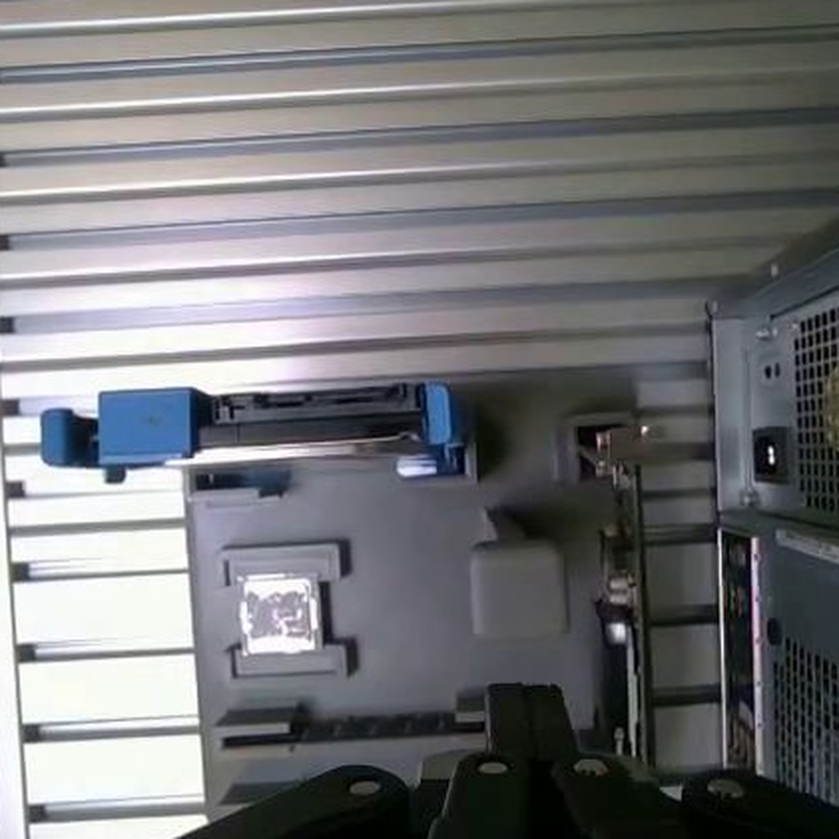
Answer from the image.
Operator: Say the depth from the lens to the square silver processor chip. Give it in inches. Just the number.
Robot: 14.2
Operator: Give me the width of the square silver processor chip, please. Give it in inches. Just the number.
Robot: 1.4
